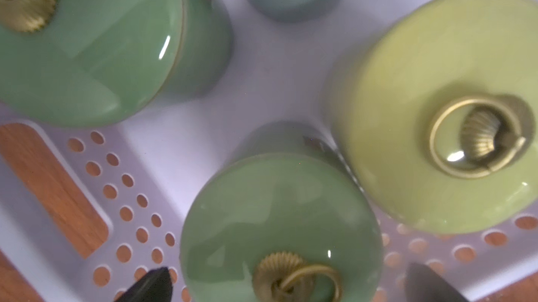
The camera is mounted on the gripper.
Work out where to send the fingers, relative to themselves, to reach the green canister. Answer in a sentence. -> For the tool tip to get to the green canister, move it 0.4 centimeters to the left, 1.5 centimeters up and 0.2 centimeters forward.
